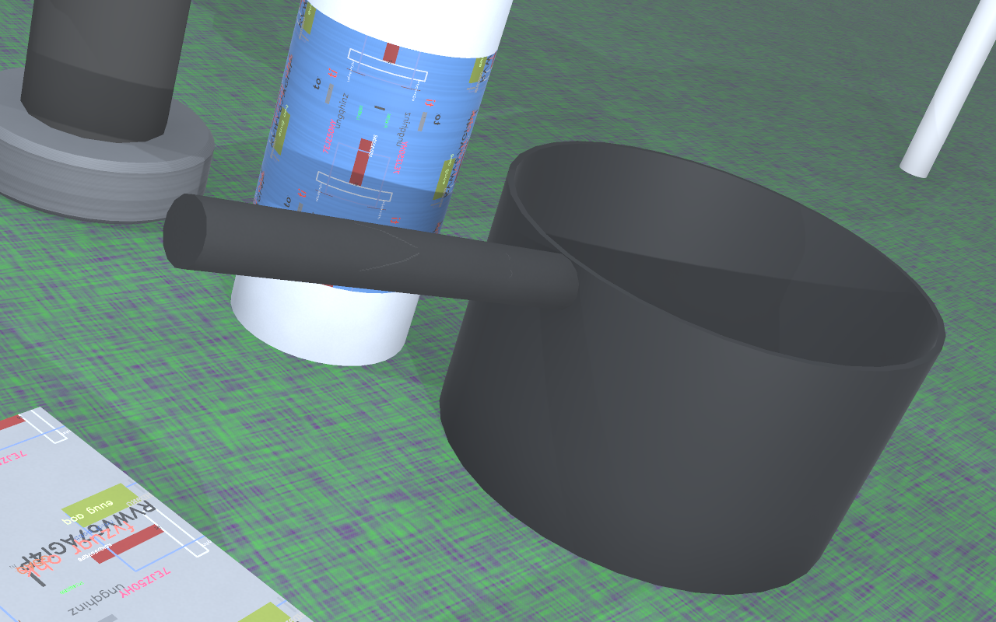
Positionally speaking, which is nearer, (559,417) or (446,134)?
(559,417)

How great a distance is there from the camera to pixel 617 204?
2.063ft

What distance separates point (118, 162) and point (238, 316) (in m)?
0.104

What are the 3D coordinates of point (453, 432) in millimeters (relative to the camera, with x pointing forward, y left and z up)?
(544, 20, -54)

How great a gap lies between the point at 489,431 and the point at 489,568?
0.063 meters

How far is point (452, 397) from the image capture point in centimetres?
55.0

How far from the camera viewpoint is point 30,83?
2.044 feet

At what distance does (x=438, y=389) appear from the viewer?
585 millimetres

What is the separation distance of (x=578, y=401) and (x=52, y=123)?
0.318 m

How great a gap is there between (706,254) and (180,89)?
381mm

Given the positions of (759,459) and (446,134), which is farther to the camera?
(446,134)

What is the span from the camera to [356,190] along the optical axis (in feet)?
1.748

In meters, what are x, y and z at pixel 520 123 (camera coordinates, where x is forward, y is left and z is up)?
(0.972, -0.018, 0.148)

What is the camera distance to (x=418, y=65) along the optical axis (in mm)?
509

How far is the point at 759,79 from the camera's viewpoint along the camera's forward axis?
1.359 m

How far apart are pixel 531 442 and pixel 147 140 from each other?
0.281 meters

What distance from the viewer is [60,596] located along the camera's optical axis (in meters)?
0.275

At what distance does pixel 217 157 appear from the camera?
0.739m

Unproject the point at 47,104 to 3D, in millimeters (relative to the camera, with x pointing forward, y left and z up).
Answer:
(618, 225, 103)

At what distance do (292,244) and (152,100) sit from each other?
0.301m

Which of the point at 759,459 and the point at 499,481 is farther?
the point at 499,481
